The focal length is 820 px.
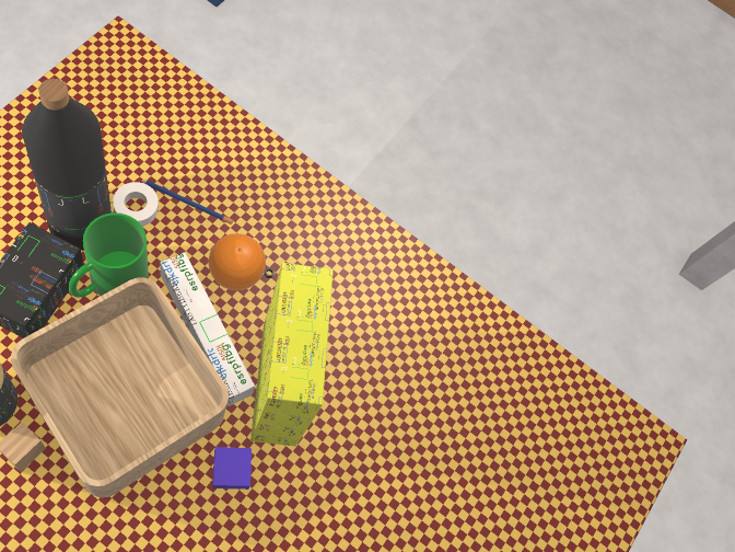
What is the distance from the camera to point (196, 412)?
107.9 centimetres

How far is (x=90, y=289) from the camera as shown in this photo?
1085 mm

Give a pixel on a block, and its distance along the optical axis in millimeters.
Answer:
[232, 468], 1039 millimeters

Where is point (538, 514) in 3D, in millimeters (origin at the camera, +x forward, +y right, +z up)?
(1130, 231, -322)

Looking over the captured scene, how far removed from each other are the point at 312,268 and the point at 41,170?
34.0cm

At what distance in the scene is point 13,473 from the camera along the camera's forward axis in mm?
1001

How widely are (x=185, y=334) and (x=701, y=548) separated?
1.37 meters

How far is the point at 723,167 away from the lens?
232.3 cm

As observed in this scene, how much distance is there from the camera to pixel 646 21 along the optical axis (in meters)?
2.49

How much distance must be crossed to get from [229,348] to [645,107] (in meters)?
1.69

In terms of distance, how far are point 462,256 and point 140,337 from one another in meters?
1.08

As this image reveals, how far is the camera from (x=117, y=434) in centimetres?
104.5

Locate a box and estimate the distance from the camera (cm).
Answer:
(292,355), 92.0 cm

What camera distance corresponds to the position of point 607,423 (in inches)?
47.53

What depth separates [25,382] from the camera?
0.97m

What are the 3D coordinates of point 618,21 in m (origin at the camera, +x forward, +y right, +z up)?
(2.466, 0.737, 0.748)
